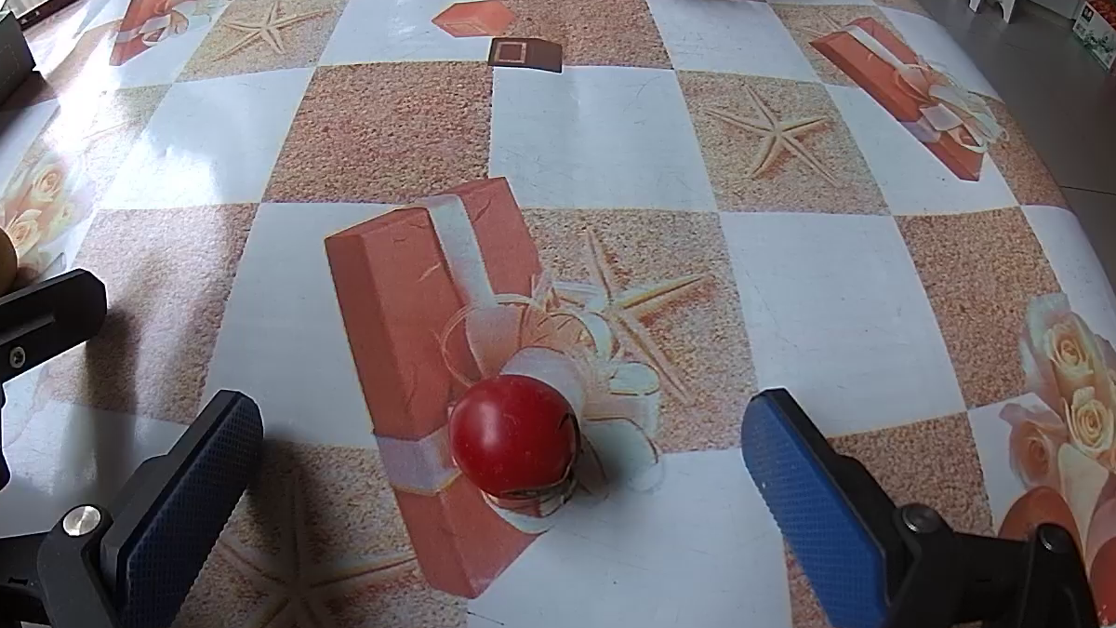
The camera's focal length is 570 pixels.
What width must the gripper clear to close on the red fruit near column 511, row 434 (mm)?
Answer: 23 mm.
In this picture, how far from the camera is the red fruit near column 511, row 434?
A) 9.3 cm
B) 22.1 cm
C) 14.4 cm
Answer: A
